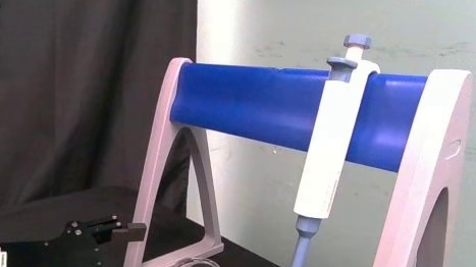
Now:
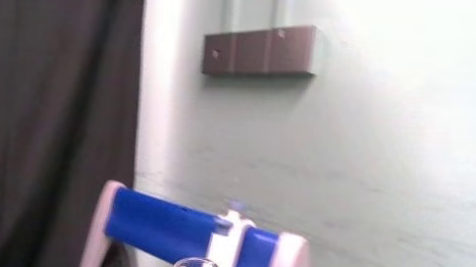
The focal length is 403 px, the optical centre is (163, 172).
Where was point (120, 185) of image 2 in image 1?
[185, 60]
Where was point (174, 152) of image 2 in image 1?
[240, 54]
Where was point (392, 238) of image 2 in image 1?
out of view
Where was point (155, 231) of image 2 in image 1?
[235, 105]
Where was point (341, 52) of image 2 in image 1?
out of view
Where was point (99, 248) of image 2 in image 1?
[165, 138]
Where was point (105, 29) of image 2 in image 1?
out of view
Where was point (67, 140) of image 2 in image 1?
[119, 41]
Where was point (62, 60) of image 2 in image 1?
out of view
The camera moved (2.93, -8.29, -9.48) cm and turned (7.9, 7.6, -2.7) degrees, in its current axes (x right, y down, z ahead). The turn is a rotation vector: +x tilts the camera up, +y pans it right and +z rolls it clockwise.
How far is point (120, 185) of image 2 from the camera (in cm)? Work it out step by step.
Match in image 1: (185, 60)
Lens distortion: small
Corrected for the turn = (185, 60) rotated by (-7.9, -7.6, 2.7) degrees = (135, 118)
Parallax in y = 118 - 185 = -67 px
Pixels from centre = 118 - 172 = -54 px
Depth = (focal length * move down - pixels from centre * move ahead) / parallax = (403 * (-8.29) - (-54) * (-9.48)) / (-67) = (-3340.87 - 511.92) / (-67) = -3852.79 / (-67) = 57.5 cm
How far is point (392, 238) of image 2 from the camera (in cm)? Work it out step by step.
Match in image 1: out of view, so can't triangulate
Depth ~ 68.8 cm
